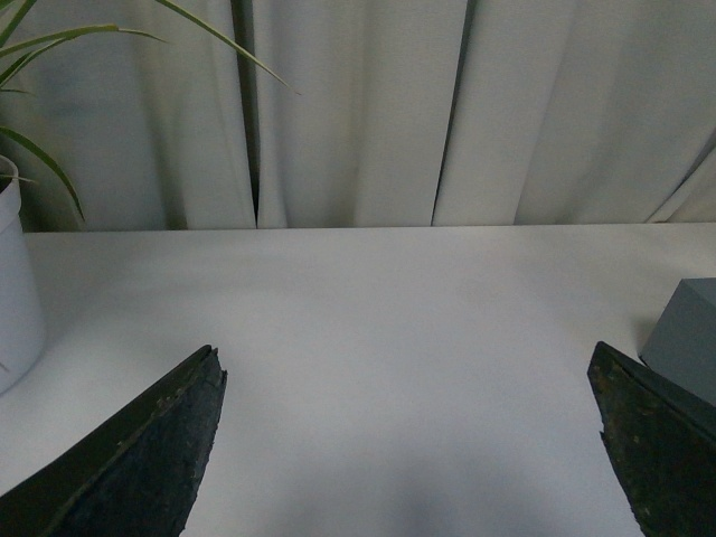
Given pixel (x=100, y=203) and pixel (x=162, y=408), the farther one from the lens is pixel (x=100, y=203).
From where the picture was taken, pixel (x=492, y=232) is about 54.7cm away.
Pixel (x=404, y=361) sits 36.0cm from the camera.
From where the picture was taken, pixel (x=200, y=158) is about 46.3cm away.
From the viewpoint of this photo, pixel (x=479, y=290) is 44.9cm away.
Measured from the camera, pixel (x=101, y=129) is 43.8cm away.
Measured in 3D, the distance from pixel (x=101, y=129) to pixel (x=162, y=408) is 45.6cm.
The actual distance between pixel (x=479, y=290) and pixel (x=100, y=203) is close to 41.8cm.
